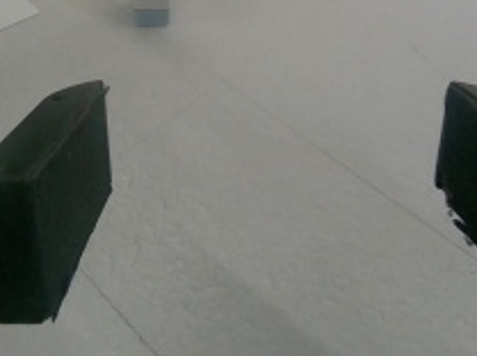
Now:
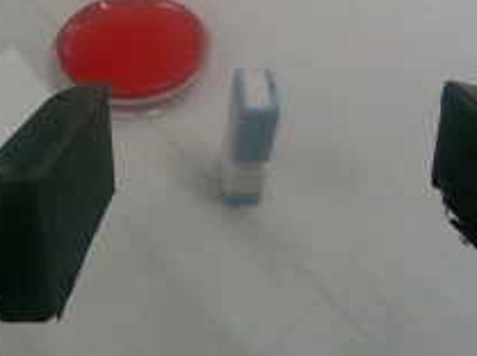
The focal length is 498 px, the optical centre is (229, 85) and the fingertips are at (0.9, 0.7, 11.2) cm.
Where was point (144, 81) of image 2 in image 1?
out of view
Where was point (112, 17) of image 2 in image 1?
out of view
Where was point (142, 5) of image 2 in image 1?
out of view
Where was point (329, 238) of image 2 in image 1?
[230, 46]
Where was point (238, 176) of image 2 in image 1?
out of view
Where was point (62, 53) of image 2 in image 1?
out of view
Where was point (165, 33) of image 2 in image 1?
out of view
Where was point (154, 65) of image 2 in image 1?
out of view
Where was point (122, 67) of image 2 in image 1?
out of view
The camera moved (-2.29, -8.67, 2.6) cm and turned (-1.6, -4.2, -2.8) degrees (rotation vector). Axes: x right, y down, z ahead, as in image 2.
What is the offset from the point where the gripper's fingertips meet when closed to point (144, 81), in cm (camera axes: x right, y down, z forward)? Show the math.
In image 1: out of view, so can't triangulate
Depth by eye ≈ 23.9 cm
Right of the camera = (x - centre x) · depth / focal length = (144 - 229) · 23.9 / 498 = -4.1 cm
Down from the camera = (y - centre y) · depth / focal length = (81 - 85) · 23.9 / 498 = -0.2 cm
From the fingertips = (right, down, depth) - fingertips = (-4.1, -0.2, 23.9) - (0.9, 0.7, 11.2) = (-5.0, -0.9, 12.7) cm
Would closing now pinch that exact spot? no
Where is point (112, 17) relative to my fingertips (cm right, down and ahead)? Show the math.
In image 1: out of view, so can't triangulate
Depth by eye ≈ 26.9 cm
Right of the camera = (x - centre x) · depth / focal length = (112 - 229) · 26.9 / 498 = -6.3 cm
Down from the camera = (y - centre y) · depth / focal length = (17 - 85) · 26.9 / 498 = -3.7 cm
From the fingertips = (right, down, depth) - fingertips = (-6.3, -3.7, 26.9) - (0.9, 0.7, 11.2) = (-7.2, -4.4, 15.7) cm
Would closing now pinch that exact spot? no
